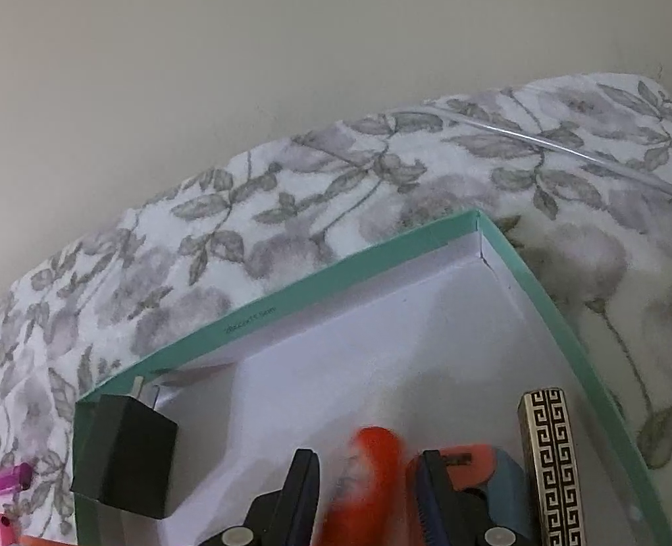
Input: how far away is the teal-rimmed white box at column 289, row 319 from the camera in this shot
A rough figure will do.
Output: Its depth is about 19 centimetres.
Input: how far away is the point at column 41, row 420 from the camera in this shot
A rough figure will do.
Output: Its depth is about 22 centimetres.
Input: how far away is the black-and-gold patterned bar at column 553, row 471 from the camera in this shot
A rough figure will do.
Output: Its depth is about 10 centimetres.
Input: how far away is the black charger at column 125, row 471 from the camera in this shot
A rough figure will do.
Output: Its depth is about 14 centimetres.
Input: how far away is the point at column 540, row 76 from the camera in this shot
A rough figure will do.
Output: Its depth is about 29 centimetres.
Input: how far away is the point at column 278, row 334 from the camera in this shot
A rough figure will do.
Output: Its depth is about 19 centimetres.
